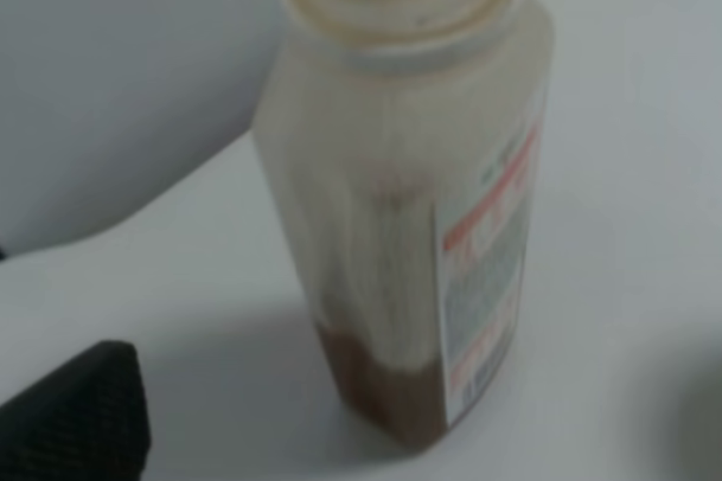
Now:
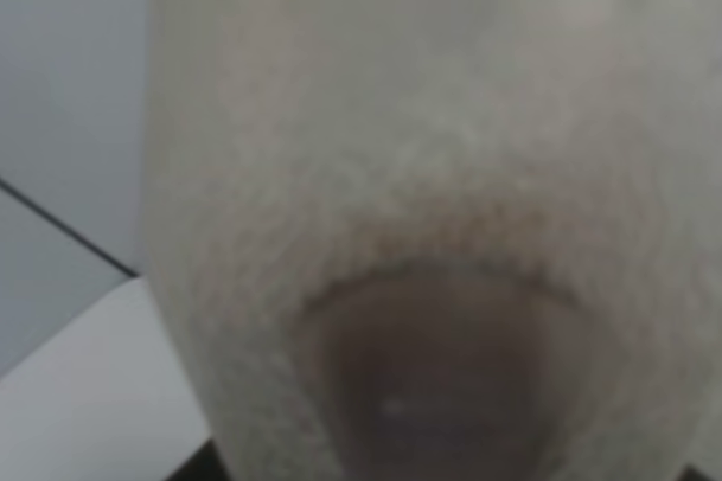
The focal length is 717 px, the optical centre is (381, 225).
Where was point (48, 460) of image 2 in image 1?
out of view
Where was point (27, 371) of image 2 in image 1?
out of view
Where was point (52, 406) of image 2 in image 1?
out of view
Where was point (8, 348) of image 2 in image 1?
out of view
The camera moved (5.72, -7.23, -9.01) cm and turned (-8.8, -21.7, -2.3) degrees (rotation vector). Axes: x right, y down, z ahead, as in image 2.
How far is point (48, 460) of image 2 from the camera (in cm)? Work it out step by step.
In image 1: out of view, so can't triangulate
Depth ≈ 29.6 cm
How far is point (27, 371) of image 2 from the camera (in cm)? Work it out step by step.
In image 1: out of view, so can't triangulate
Depth ≈ 32.4 cm
